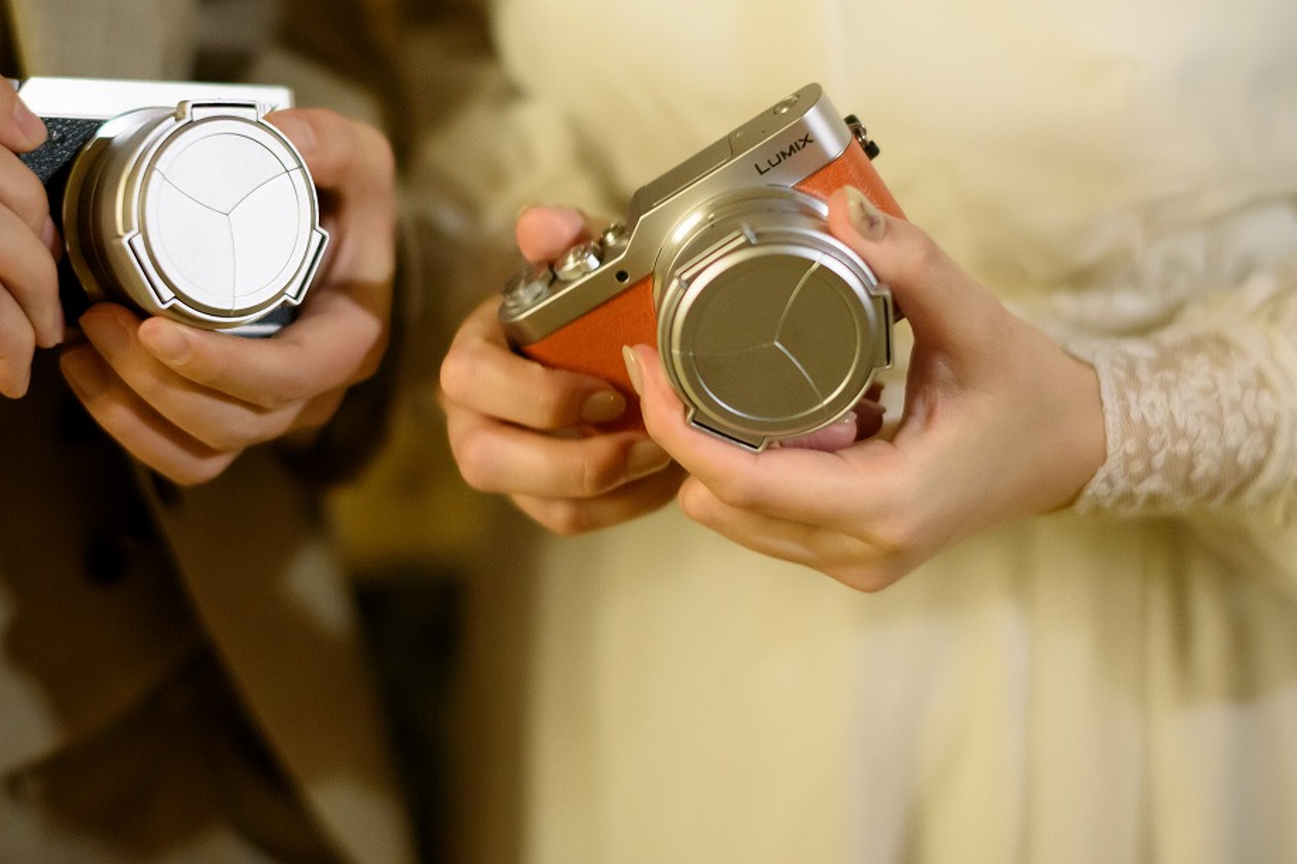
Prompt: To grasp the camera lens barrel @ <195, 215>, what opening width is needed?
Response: Looks like 0.058 metres.

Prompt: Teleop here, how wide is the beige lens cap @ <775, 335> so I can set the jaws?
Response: Best guess: 0.057 metres.

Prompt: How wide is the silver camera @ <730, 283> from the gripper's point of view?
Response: About 0.098 metres, judging by the image.

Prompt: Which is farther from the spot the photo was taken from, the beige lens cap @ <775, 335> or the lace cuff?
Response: The lace cuff is the farther one.

